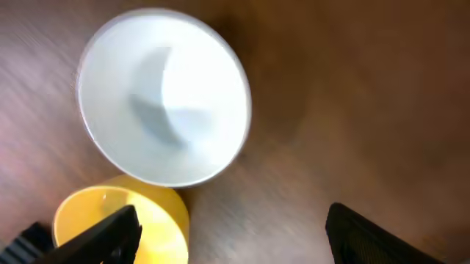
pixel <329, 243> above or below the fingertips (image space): below
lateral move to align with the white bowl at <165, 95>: left 5.9 cm
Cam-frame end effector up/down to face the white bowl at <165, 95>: up
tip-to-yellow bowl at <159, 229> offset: left 7.8 cm; down 12.7 cm; forward 10.7 cm
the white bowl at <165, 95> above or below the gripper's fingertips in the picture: above
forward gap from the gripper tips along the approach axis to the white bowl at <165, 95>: 12.6 cm
